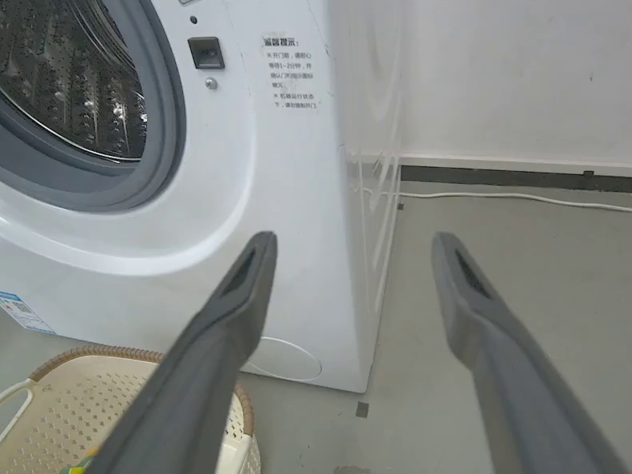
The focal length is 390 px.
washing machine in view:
yes
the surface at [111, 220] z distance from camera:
0.453 meters
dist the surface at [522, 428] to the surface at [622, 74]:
0.832 meters
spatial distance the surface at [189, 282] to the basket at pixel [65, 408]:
0.264 meters
